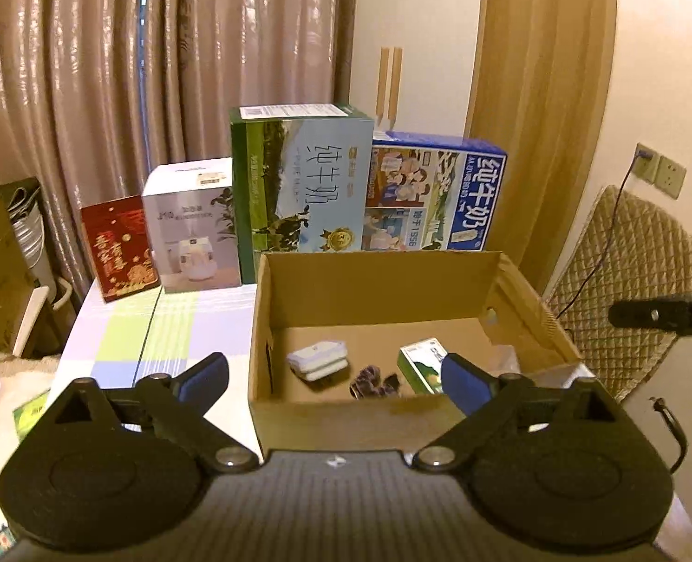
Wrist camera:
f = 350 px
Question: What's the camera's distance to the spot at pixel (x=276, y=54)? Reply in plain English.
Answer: The distance from the camera to the spot at pixel (x=276, y=54) comes out to 43.9 inches.

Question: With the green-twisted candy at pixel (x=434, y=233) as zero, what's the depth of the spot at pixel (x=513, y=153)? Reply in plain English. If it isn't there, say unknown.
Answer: unknown

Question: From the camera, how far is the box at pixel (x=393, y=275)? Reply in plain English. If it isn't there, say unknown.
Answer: The z-distance from the camera to the box at pixel (x=393, y=275) is 17.9 inches.

